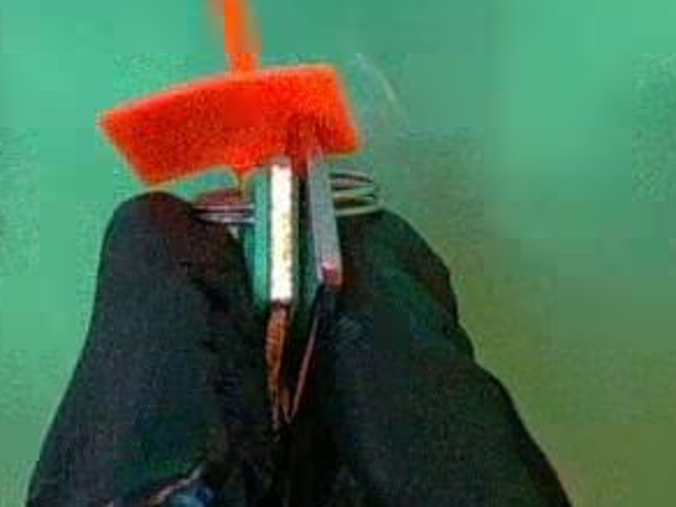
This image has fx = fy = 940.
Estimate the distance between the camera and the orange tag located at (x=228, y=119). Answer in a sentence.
In camera coordinates, the orange tag located at (x=228, y=119) has a depth of 3.8 inches.
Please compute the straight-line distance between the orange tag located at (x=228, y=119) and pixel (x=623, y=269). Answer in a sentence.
The estimated distance from pixel (x=623, y=269) to the orange tag located at (x=228, y=119) is 2.5 inches.
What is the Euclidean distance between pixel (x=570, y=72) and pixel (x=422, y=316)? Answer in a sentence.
Measured point to point, pixel (x=570, y=72) and pixel (x=422, y=316) are 2.3 inches apart.
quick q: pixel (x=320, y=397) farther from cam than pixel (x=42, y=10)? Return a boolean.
False
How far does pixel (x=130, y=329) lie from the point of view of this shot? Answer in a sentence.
Pixel (x=130, y=329) appears at a camera distance of 2.8 inches.
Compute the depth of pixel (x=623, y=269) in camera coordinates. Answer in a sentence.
Along the camera's viewing axis, pixel (x=623, y=269) is 5.3 inches out.
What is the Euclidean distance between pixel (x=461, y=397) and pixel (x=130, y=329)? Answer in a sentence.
The Euclidean distance from pixel (x=461, y=397) to pixel (x=130, y=329) measures 1.0 inches.
